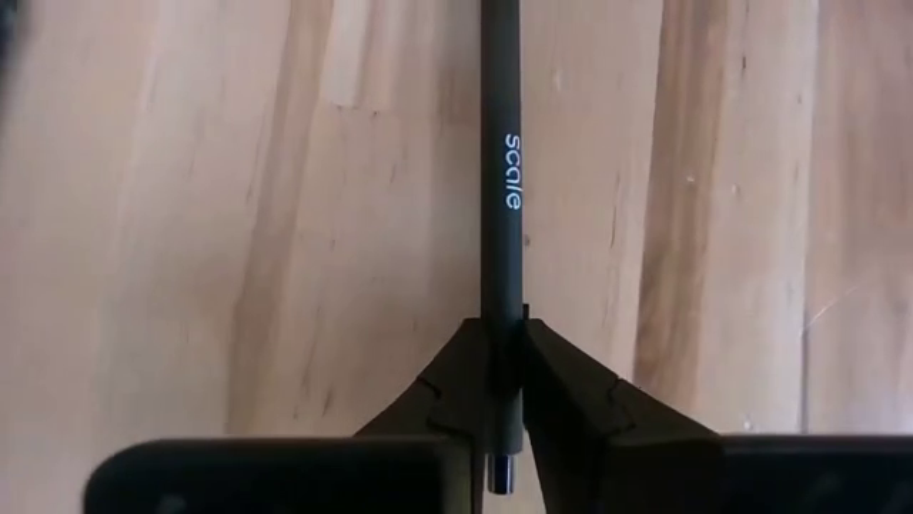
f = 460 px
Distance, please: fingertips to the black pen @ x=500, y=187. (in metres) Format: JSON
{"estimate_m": 0.043}
